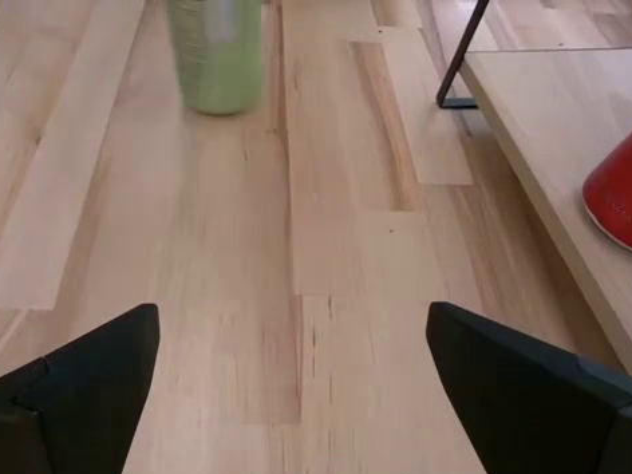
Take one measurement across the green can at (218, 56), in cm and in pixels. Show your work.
Actual size ≈ 6.4 cm
Opposite edges: (175, 58), (263, 54)
Size in the image = √((263 - 175)² + (58 - 54)²) = 88 px
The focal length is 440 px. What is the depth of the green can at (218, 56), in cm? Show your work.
Distance from the camera = focal length · actual size / size in the image = 440 · 6.4 / 88 = 32.0 cm
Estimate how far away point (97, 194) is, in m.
0.29
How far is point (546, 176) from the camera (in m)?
0.26
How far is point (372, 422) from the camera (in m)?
0.22
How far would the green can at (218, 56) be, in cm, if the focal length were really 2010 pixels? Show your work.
Distance from the camera = focal length · actual size / size in the image = 2010 · 6.4 / 88 = 146.2 cm
